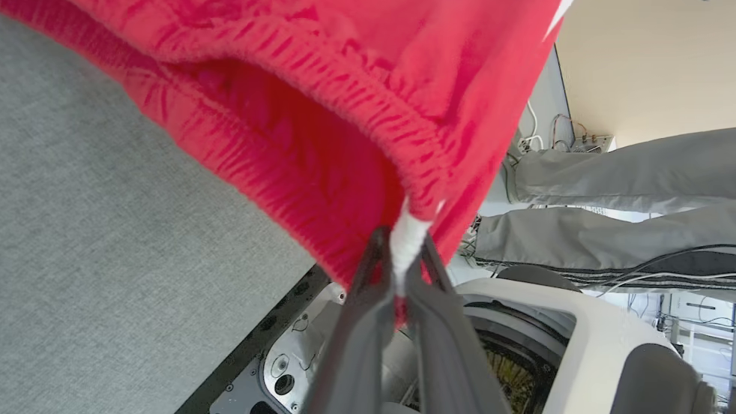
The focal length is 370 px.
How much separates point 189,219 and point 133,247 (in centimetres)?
2.5

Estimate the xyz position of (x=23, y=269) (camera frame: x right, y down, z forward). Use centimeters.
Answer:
(-12.6, 2.3, 13.9)

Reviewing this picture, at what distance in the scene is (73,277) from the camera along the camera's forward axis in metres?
0.150

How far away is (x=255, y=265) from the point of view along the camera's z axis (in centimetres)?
20.6

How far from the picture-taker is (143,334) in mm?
172

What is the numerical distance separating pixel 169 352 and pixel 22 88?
0.407 feet

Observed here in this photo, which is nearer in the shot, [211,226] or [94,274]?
[94,274]

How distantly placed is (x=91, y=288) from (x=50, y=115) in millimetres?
69

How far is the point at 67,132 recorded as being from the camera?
0.141m

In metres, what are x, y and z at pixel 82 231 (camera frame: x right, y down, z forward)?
(-0.111, 0.009, 0.150)

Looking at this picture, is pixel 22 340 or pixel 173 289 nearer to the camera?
pixel 22 340

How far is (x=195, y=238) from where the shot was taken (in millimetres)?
180

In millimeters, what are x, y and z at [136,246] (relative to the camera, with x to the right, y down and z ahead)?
(-98, 17, 164)

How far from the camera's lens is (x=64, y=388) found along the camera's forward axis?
154 millimetres

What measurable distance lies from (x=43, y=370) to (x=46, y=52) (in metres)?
0.120

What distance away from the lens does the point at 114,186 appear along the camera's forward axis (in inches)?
6.07

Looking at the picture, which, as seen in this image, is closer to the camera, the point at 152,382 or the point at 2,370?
the point at 2,370

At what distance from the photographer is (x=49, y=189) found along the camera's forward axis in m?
0.140

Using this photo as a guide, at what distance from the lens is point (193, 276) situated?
0.600ft

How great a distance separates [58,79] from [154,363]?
0.126 meters

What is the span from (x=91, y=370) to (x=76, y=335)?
1.7 cm
